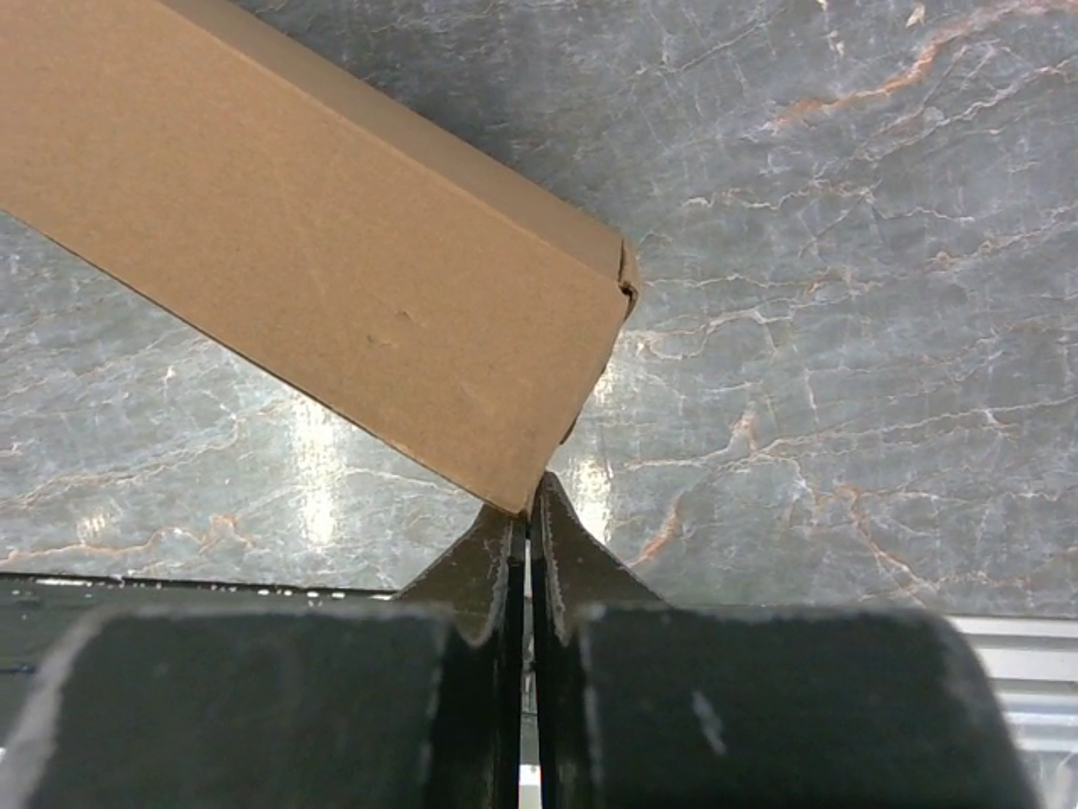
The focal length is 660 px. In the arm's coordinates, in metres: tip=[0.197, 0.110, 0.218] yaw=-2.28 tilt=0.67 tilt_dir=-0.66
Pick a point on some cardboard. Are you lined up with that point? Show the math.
Cardboard: pixel (339, 240)
Spot straight below the gripper: (542, 357)
Gap right in the picture: about -0.047 m
Gap up in the picture: about 0.055 m
Picture right, in the arm's axes = (cos(yaw), sin(yaw)) = (cos(-2.28), sin(-2.28)) = (-0.651, -0.759)
Picture up, in the arm's axes = (-sin(yaw), cos(yaw)) = (0.759, -0.651)
Move = gap right * picture right + gap up * picture up = -0.047 * (-0.651, -0.759) + 0.055 * (0.759, -0.651) = (0.072, 0.000) m
Target = tip + move = (0.197, 0.110) + (0.072, 0.000) = (0.269, 0.110) m
Distance to move = sqrt(0.072^2 + 0.000^2) = 0.072 m
Lined up (within 0.02 m)? 0.072 >= 0.02, so no
